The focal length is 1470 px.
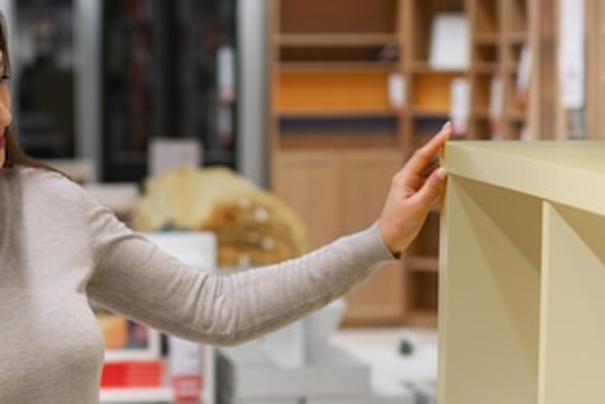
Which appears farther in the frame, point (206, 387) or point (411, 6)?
point (411, 6)

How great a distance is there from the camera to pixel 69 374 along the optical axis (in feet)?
6.15

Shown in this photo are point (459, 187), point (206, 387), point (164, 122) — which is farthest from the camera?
point (164, 122)

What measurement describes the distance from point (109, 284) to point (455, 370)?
50 cm

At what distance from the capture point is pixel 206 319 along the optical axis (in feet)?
6.93

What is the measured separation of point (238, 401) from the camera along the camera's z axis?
432 centimetres

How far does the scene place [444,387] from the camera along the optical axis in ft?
6.53

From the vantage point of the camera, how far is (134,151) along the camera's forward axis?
10114mm

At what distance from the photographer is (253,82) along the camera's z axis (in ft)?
34.4

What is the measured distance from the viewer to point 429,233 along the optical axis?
35.9ft

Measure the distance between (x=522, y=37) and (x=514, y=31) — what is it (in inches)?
6.9

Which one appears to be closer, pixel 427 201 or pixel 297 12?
pixel 427 201

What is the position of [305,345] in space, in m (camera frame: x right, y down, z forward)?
(0.01, 0.44, 4.56)

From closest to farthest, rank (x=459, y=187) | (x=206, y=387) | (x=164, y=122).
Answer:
1. (x=459, y=187)
2. (x=206, y=387)
3. (x=164, y=122)

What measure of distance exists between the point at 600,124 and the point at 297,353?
432 centimetres

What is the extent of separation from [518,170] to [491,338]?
0.33m

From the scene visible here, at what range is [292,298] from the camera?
2124 millimetres

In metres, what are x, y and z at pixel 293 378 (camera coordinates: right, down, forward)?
(-0.03, 0.52, 4.36)

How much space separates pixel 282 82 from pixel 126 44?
128cm

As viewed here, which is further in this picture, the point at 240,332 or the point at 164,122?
the point at 164,122

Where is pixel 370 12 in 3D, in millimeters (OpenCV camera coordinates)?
(490, -1383, 10872)

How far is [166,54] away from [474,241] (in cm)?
836

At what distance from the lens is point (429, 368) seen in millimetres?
5021
